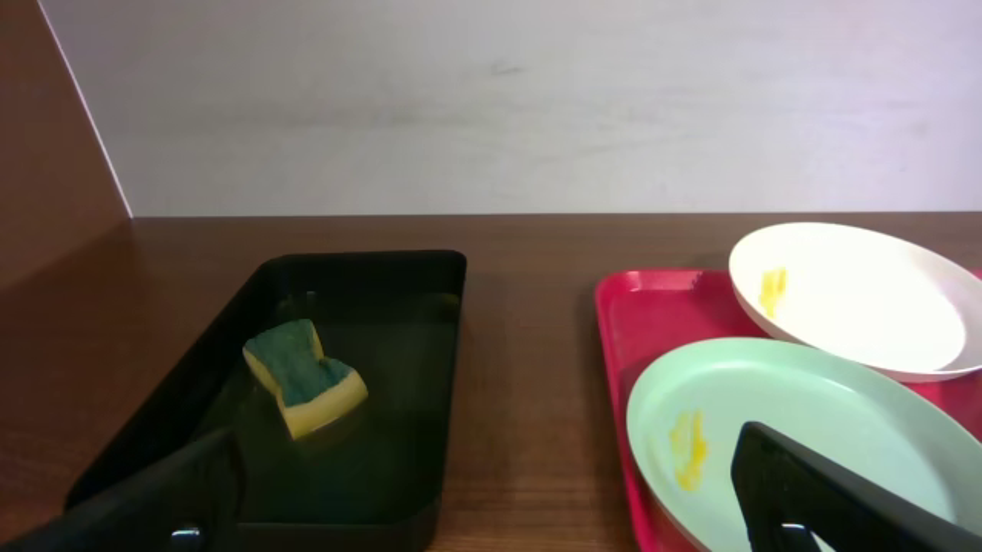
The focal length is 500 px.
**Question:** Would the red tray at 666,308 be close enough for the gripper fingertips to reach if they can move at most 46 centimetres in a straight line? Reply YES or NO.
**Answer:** YES

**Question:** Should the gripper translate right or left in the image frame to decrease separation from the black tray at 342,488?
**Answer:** left

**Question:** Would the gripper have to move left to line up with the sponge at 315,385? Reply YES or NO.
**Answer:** YES

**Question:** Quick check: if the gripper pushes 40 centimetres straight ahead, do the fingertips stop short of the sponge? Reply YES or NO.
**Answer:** NO

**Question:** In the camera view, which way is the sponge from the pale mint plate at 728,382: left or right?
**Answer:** left

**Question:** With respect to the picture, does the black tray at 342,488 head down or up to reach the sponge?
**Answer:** up

